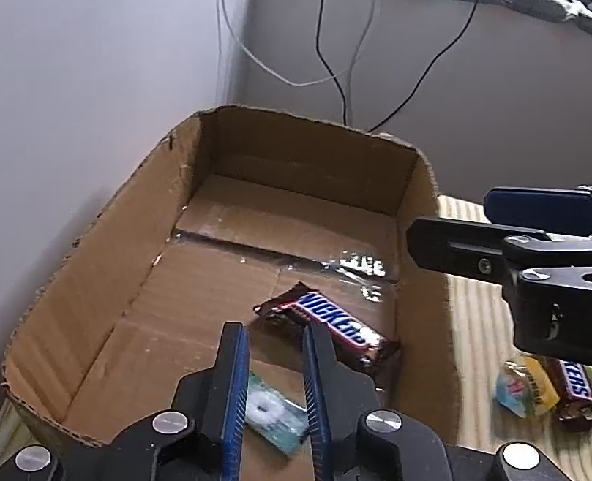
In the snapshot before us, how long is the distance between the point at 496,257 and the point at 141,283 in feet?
0.659

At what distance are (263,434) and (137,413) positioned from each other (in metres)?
0.060

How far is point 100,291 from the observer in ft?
0.693

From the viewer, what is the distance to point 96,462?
66mm

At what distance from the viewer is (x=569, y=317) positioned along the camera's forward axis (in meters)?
0.084

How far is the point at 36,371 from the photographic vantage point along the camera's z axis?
0.527 ft

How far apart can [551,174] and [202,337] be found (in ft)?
2.270

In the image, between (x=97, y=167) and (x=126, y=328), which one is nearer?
(x=126, y=328)

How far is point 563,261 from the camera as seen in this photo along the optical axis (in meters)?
0.098

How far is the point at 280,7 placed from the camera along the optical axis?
0.591m

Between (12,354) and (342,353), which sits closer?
(12,354)

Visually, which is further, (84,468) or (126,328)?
(126,328)

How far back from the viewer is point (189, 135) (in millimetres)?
304

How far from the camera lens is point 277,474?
183 mm

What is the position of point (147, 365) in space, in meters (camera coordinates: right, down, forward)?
(-0.075, 0.064, 0.214)

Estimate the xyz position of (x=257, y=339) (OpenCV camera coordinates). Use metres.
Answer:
(-0.021, 0.054, 0.240)

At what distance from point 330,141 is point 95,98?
169 mm

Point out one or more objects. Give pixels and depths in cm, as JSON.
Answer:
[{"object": "cardboard box", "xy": [50, 313], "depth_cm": 17.2}]
